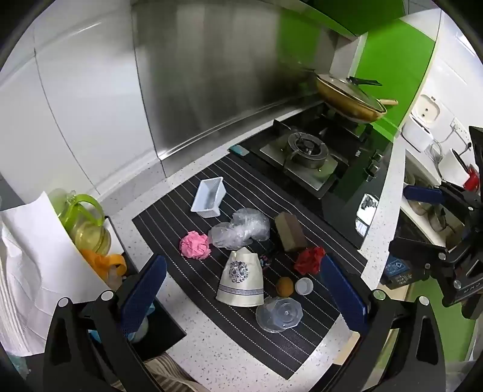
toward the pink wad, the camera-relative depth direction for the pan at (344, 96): closer
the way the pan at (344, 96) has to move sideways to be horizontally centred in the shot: left.
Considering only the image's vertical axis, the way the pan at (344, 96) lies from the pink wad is up.
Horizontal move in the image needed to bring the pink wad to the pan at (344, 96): right.
